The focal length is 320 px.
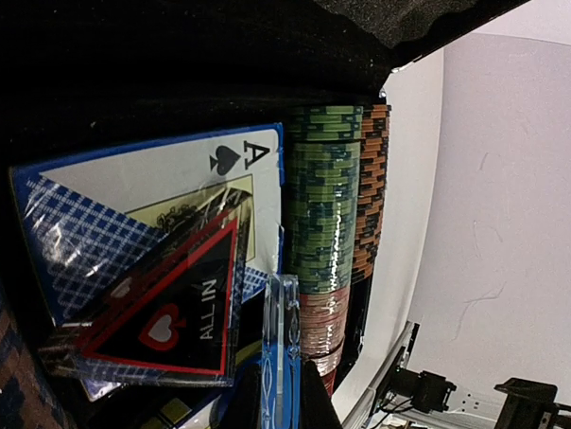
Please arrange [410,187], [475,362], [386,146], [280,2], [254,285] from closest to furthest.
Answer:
[280,2], [254,285], [386,146], [410,187], [475,362]

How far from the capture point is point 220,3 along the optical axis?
2.53 inches

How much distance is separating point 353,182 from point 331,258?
3.4cm

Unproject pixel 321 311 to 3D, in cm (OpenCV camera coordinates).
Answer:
(1.7, 4.5, 14.6)

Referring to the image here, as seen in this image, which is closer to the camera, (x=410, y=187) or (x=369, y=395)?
(x=410, y=187)

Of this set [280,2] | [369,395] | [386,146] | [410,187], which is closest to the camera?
[280,2]

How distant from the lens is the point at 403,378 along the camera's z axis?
0.616m

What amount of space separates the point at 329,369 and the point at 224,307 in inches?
3.92

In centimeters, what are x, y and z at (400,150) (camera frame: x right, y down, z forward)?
(14.1, -7.8, 37.2)

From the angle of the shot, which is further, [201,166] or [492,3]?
[492,3]

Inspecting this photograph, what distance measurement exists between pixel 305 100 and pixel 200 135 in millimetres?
40

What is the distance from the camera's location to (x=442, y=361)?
0.754 m

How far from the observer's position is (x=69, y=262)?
59 mm

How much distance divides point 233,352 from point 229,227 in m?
0.046

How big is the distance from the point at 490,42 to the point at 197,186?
0.794 meters

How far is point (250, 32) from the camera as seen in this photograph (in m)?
0.076

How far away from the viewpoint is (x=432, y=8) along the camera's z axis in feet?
0.439

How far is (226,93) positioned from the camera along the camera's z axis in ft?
0.241

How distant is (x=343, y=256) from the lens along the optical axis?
0.141 meters

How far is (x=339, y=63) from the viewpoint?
120 mm

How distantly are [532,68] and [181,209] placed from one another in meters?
0.805

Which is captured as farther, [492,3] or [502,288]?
[502,288]

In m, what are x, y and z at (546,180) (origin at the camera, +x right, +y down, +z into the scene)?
(0.588, -0.074, 0.556)
